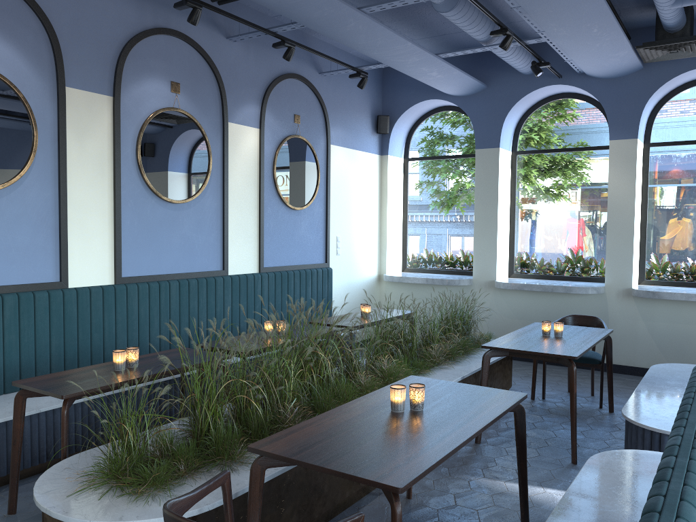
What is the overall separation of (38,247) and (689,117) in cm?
684

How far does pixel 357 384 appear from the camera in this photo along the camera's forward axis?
4194 millimetres

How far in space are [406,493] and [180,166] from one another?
3.46m

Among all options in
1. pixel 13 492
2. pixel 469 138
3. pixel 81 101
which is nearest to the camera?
pixel 13 492

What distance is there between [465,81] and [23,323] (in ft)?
17.8

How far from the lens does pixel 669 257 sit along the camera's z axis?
708 cm

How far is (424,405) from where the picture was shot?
2.99m

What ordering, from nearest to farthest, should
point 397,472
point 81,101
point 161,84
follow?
point 397,472 → point 81,101 → point 161,84

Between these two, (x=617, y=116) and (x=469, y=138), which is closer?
(x=617, y=116)

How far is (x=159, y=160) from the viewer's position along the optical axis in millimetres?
5301

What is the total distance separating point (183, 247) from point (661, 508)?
187 inches

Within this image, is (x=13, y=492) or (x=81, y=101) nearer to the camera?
(x=13, y=492)

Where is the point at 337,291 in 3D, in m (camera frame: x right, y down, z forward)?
(-0.14, 0.40, 7.76)

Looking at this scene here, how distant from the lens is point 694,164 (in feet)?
22.6

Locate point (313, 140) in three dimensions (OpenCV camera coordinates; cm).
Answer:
(-41, -144, 720)

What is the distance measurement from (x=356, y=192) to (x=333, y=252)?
0.95m

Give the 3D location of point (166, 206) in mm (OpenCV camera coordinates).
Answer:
(-1624, -484, 5404)

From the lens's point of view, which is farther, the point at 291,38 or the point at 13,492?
the point at 291,38

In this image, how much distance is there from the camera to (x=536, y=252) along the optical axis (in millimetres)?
7918

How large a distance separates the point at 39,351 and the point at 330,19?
11.4 ft

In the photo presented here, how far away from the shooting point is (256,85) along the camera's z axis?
20.8ft

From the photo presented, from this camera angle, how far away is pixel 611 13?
199 inches

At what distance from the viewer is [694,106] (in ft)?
22.6
